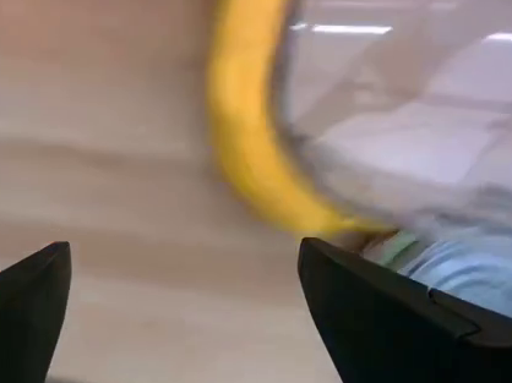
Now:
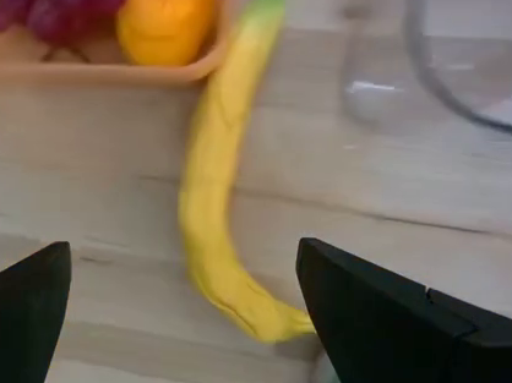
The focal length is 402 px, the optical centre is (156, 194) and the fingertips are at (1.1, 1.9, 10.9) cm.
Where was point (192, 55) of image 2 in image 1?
out of view
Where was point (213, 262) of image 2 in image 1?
[250, 146]
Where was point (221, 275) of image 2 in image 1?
[258, 164]
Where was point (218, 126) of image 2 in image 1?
out of view
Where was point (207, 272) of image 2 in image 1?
[242, 157]
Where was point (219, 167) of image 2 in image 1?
[257, 27]
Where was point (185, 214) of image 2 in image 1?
[216, 89]
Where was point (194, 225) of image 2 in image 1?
[226, 102]
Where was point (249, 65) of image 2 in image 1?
out of view
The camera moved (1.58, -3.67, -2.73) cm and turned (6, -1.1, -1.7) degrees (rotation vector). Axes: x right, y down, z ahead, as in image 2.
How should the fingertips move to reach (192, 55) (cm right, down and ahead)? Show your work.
In image 1: out of view, so can't triangulate
Depth ≈ 20.6 cm
Right of the camera = (x − centre x) × depth ÷ focal length = (192 − 156) × 20.6 ÷ 402 = 1.8 cm
Down from the camera = (y − centre y) × depth ÷ focal length = (55 − 194) × 20.6 ÷ 402 = -7.1 cm
From the fingertips = (right, down, depth) − fingertips = (1.8, -7.1, 20.6) − (1.1, 1.9, 10.9) = (0.7, -9.0, 9.7) cm
Between the fingers? no
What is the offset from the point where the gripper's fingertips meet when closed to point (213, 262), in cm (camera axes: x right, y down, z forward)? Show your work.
In image 1: (250, 146)
Lens distortion: small
Corrected for the turn = (250, 146) rotated by (-6, 1.1, 1.7) degrees = (258, 191)
Parallax in y = 191 − 262 = -71 px
Pixels from centre = 191 − 194 = -3 px
Depth = (focal length × move down − pixels from centre × move ahead) ÷ parallax = (402 × (-3.67) − (-3) × (-2.73)) ÷ (-71) = (-1475.34 − 8.19) ÷ (-71) = -1483.53 ÷ (-71) = 20.9 cm
Right of the camera = (x − centre x) × depth ÷ focal length = (213 − 156) × 20.9 ÷ 402 = 3.0 cm
Down from the camera = (y − centre y) × depth ÷ focal length = (262 − 194) × 20.9 ÷ 402 = 3.5 cm
From the fingertips = (right, down, depth) − fingertips = (3.0, 3.5, 20.9) − (1.1, 1.9, 10.9) = (1.9, 1.6, 10.0) cm
Between the fingers? no
